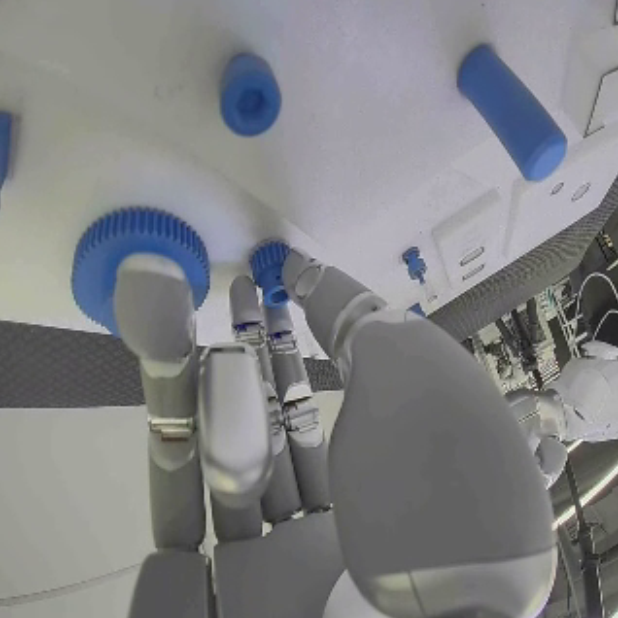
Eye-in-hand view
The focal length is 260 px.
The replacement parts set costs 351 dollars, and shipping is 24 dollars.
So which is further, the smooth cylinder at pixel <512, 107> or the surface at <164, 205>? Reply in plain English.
The surface at <164, 205>, by depth.

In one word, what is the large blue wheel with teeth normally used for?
Transmission

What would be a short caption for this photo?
Robot hand at work on a board

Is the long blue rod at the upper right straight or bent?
It is straight

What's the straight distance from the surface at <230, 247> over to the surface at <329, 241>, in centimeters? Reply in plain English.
Approximately 5.1 centimetres.

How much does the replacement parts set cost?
The replacement parts set costs 351 dollars.

